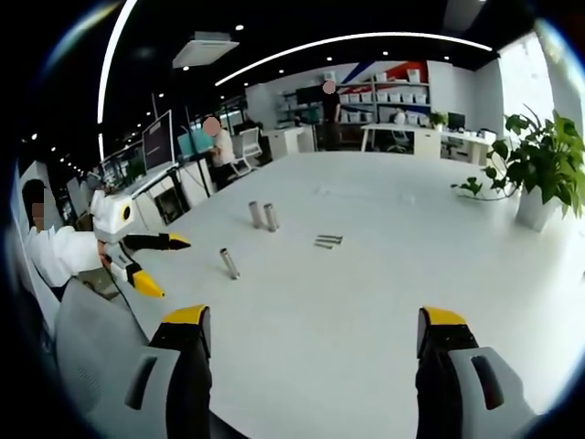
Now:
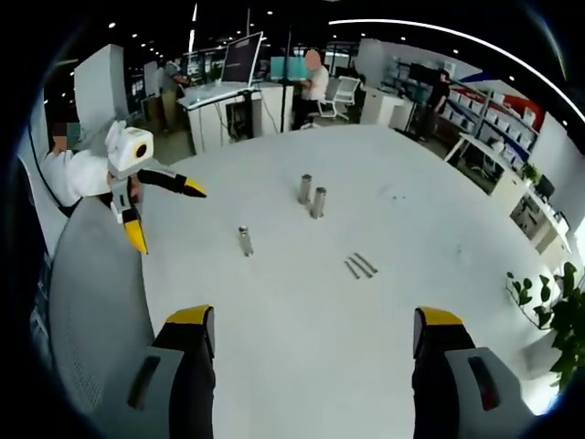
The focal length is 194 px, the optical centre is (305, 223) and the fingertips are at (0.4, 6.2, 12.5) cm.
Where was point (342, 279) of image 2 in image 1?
[318, 255]
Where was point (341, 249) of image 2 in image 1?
[307, 238]
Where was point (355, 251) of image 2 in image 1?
[318, 234]
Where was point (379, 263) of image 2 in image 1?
[341, 233]
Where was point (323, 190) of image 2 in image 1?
[269, 204]
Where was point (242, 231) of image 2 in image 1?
[224, 252]
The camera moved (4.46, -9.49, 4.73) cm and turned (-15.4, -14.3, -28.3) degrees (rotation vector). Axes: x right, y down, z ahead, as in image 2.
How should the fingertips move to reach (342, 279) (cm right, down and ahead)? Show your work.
Same point in image 1: (318, 255)
Lens distortion: small
Without the rotation = (318, 255) rotated by (15.4, 14.3, 28.3) degrees = (362, 219)
Shift in y = 219 - 279 = -60 px
Pixels from centre = 219 - 223 = -4 px
Depth = (focal length · move down - pixels from centre · move ahead) / shift = (194 · (-9.49) - (-4) · 4.73) / (-60) = (-1841.06 - (-18.92)) / (-60) = -1822.14 / (-60) = 30.4 cm
Right of the camera ≈ 6.1 cm
Down from the camera ≈ 9.0 cm
Offset = (right, down, depth) - fingertips = (6.1, 9.0, 30.4) - (0.4, 6.2, 12.5) = (5.7, 2.8, 17.9) cm
Would closing now pinch that exact spot? no
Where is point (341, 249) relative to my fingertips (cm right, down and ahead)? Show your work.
Same point in image 1: (307, 238)
Lens distortion: small
Without the rotation = (307, 238) rotated by (15.4, 14.3, 28.3) degrees = (361, 198)
Shift in y = 198 - 249 = -51 px
Pixels from centre = 198 - 223 = -25 px
Depth = (focal length · move down - pixels from centre · move ahead) / shift = (194 · (-9.49) - (-25) · 4.73) / (-51) = (-1841.06 - (-118.25)) / (-51) = -1722.81 / (-51) = 33.8 cm
Right of the camera = (x - centre x) · depth / focal length = (341 - 305) · 33.8 / 194 = 6.3 cm
Down from the camera = (y - centre y) · depth / focal length = (249 - 223) · 33.8 / 194 = 4.5 cm
Offset = (right, down, depth) - fingertips = (6.3, 4.5, 33.8) - (0.4, 6.2, 12.5) = (5.9, -1.7, 21.3) cm
Would closing now pinch that exact spot? no
